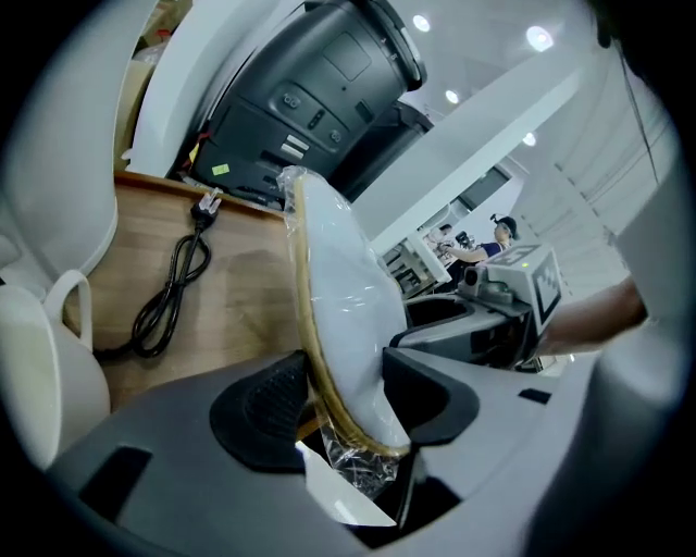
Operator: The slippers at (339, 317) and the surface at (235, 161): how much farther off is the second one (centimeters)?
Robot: 35.9
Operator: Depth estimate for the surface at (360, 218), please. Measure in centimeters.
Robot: 75.3
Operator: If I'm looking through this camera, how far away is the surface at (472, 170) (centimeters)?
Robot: 51.5
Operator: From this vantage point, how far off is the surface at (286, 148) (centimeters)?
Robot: 51.1
